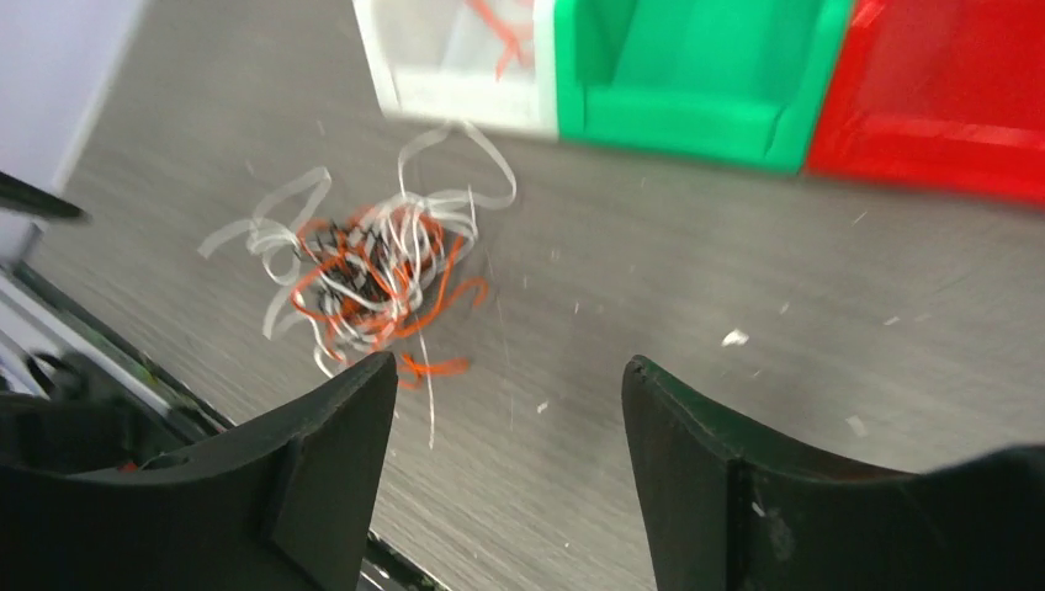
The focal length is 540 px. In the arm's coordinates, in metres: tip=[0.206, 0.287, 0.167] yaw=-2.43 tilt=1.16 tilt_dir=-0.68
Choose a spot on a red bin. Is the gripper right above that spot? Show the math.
Red bin: at (934, 107)
Where the gripper would land: (613, 401)
Offset right in the picture ~ 0.162 m
Offset up in the picture ~ 0.132 m
Picture right, in the arm's axes = (cos(yaw), sin(yaw)) = (cos(-2.43), sin(-2.43)) = (-0.757, -0.653)
Picture up, in the arm's axes = (-sin(yaw), cos(yaw)) = (0.653, -0.757)
Move = offset right * picture right + offset up * picture up = 0.162 * (-0.757, -0.653) + 0.132 * (0.653, -0.757) = (-0.036, -0.206) m
Target = tip + move = (0.206, 0.287) + (-0.036, -0.206) = (0.170, 0.081) m
Distance to move = sqrt((-0.036)**2 + (-0.206)**2) = 0.209 m
Lined up (within 0.02 m)? 0.209 >= 0.02, so no
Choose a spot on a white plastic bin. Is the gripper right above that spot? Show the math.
White plastic bin: at (433, 46)
Where the gripper would land: (613, 401)
Offset right in the picture ~ -0.101 m
Offset up in the picture ~ 0.230 m
Picture right, in the arm's axes = (cos(yaw), sin(yaw)) = (cos(-2.43), sin(-2.43)) = (-0.757, -0.653)
Picture up, in the arm's axes = (-sin(yaw), cos(yaw)) = (0.653, -0.757)
Move = offset right * picture right + offset up * picture up = -0.101 * (-0.757, -0.653) + 0.230 * (0.653, -0.757) = (0.227, -0.108) m
Target = tip + move = (0.206, 0.287) + (0.227, -0.108) = (0.433, 0.179) m
Distance to move = sqrt(0.227**2 + (-0.108)**2) = 0.251 m
Lined up (within 0.02 m)? 0.251 >= 0.02, so no
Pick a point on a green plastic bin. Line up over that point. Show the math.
Green plastic bin: at (694, 76)
Where the gripper would land: (613, 401)
Offset right in the picture ~ 0.056 m
Offset up in the picture ~ 0.176 m
Picture right, in the arm's axes = (cos(yaw), sin(yaw)) = (cos(-2.43), sin(-2.43)) = (-0.757, -0.653)
Picture up, in the arm's axes = (-sin(yaw), cos(yaw)) = (0.653, -0.757)
Move = offset right * picture right + offset up * picture up = 0.056 * (-0.757, -0.653) + 0.176 * (0.653, -0.757) = (0.073, -0.170) m
Target = tip + move = (0.206, 0.287) + (0.073, -0.170) = (0.279, 0.117) m
Distance to move = sqrt(0.073**2 + (-0.170)**2) = 0.185 m
Lined up before moving (within 0.02 m)? 0.185 >= 0.02, so no
